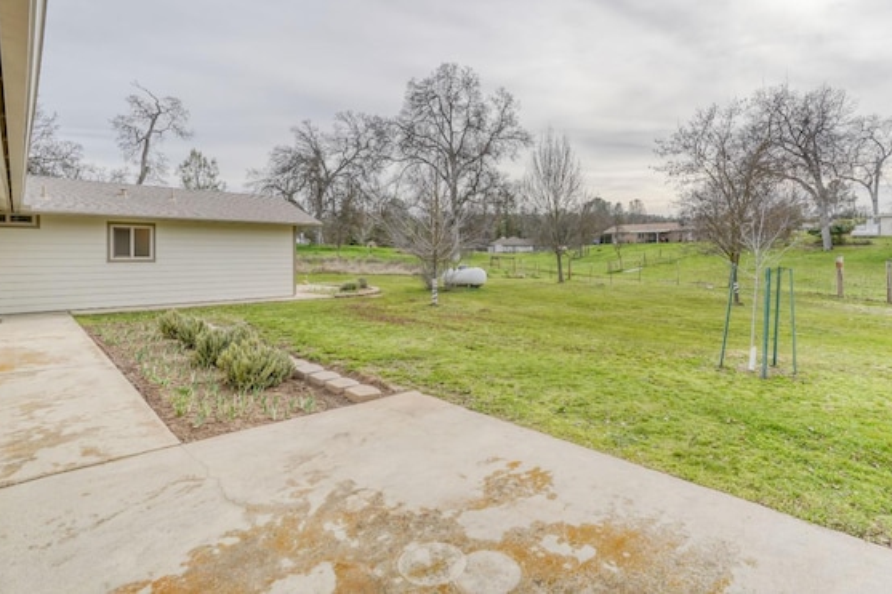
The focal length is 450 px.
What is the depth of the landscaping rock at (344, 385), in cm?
417.2
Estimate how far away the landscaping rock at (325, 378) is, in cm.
441.8
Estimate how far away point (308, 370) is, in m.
4.719
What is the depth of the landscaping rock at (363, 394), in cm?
392.0
